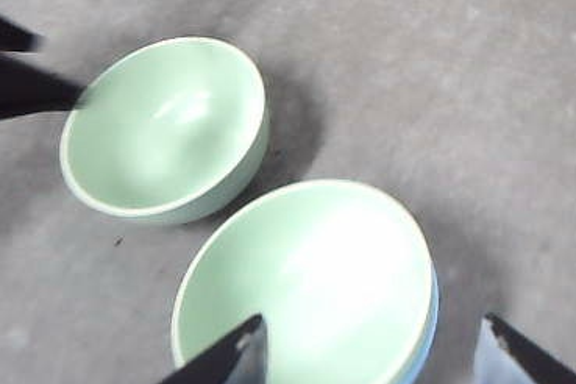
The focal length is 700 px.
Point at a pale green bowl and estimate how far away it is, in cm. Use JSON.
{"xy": [166, 142], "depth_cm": 49.9}
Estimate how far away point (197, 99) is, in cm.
50.0
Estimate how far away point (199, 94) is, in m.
0.499
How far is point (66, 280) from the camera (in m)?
0.471
